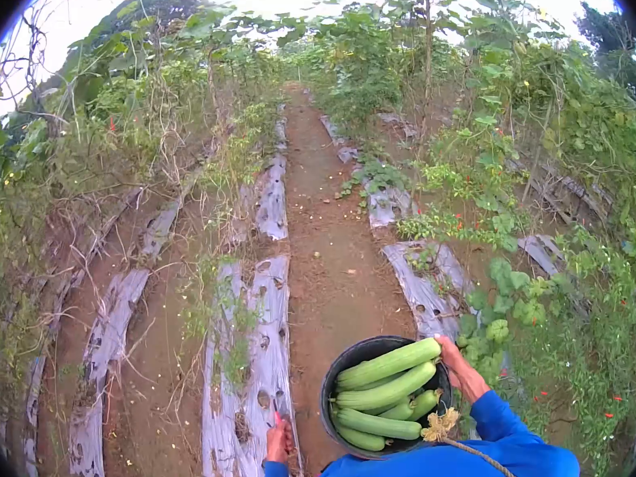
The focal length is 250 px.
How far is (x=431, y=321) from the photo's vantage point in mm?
1426

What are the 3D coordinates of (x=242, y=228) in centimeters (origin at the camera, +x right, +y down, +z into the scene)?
(-64.8, -8.7, 207.6)

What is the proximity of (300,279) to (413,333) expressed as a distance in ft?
3.114

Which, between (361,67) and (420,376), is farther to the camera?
(361,67)

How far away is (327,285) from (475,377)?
1.528 metres

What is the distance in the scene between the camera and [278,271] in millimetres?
1882

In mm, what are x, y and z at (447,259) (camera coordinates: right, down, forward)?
(984, 150, 1711)

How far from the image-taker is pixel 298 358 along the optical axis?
1420 millimetres

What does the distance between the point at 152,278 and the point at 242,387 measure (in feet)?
4.768

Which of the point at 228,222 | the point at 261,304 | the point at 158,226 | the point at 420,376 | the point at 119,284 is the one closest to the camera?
the point at 420,376

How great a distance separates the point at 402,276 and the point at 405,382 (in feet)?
4.393

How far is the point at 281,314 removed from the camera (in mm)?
1579

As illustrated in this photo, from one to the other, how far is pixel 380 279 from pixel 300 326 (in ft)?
2.343

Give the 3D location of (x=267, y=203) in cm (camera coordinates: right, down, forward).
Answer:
(-54.3, -37.8, 260.6)

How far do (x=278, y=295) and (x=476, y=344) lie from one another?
131.2cm

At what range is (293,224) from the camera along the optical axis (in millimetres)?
2502

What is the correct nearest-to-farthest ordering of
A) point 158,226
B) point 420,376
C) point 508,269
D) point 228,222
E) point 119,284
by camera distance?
point 420,376 < point 508,269 < point 228,222 < point 119,284 < point 158,226

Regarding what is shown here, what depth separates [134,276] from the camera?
1940mm

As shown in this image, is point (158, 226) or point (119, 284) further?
point (158, 226)

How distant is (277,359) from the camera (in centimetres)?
132.5

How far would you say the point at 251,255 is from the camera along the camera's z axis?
6.378 feet

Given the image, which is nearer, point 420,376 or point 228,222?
point 420,376

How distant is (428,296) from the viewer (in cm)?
154.2
